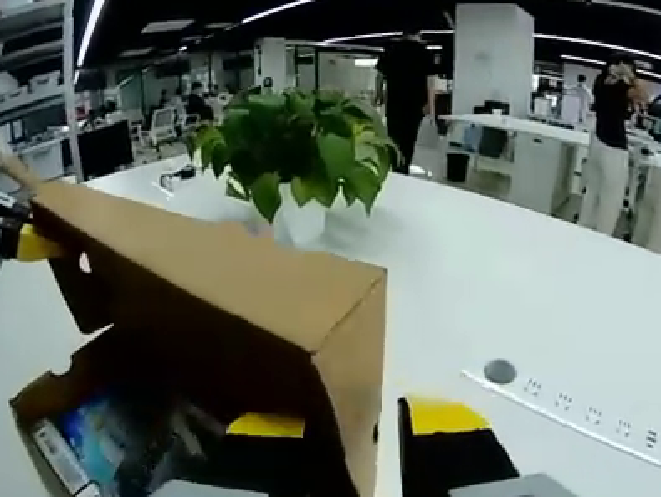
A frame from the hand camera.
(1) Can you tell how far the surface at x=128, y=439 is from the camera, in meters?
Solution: about 0.252 m
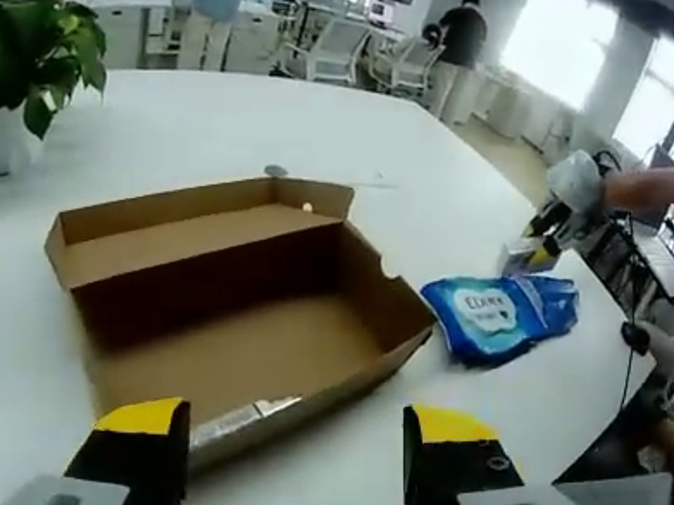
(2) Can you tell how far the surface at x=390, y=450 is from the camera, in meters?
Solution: about 0.308 m
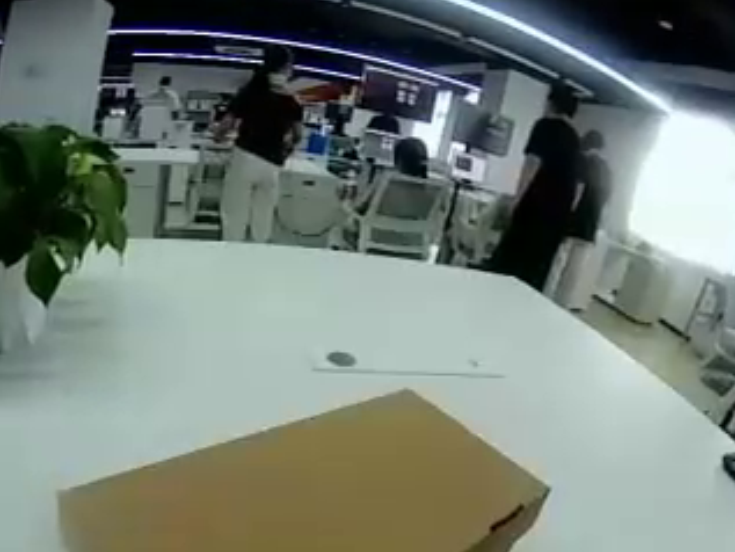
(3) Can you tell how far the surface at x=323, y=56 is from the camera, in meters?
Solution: about 6.203 m
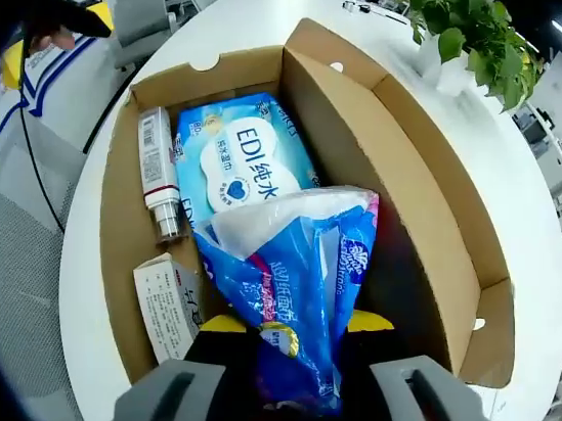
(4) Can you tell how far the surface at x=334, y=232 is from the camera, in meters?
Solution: about 0.084 m
